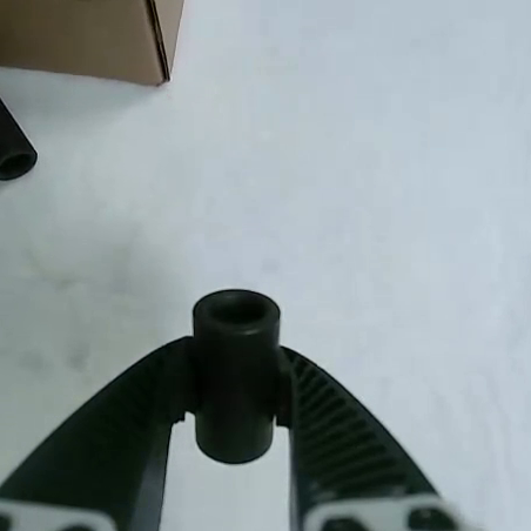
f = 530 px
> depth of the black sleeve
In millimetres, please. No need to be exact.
123 mm
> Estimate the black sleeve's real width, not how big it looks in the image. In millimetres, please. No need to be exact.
21 mm
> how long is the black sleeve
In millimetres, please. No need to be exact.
44 mm
